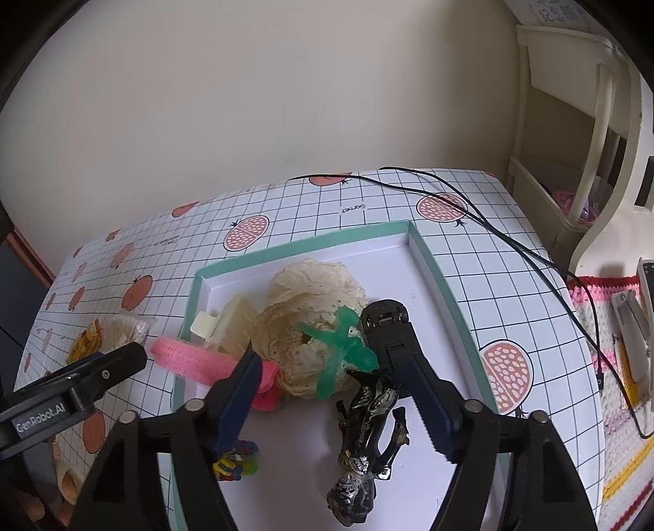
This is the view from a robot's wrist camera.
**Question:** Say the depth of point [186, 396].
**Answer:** Looks like 0.174m.

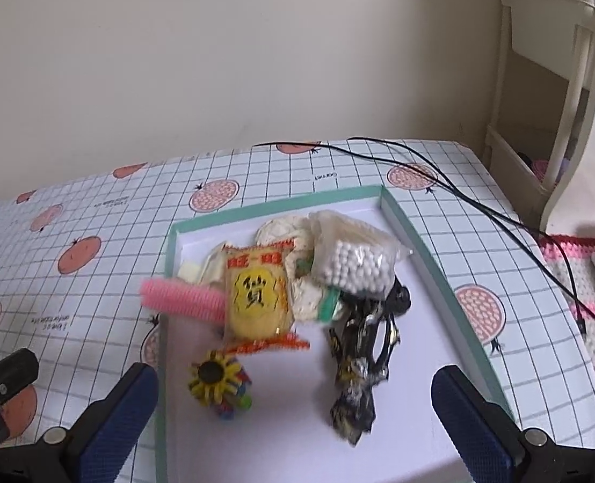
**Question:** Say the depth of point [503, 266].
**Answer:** Looks like 0.288m.

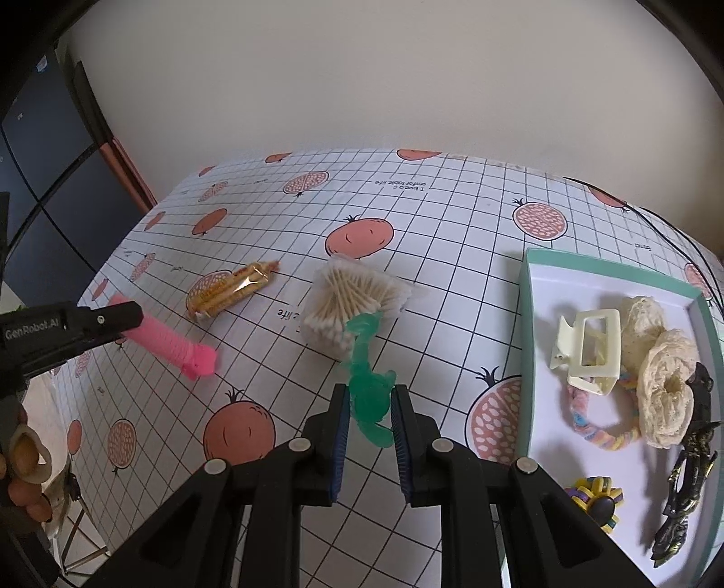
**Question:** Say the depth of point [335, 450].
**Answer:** Looks like 0.079m.

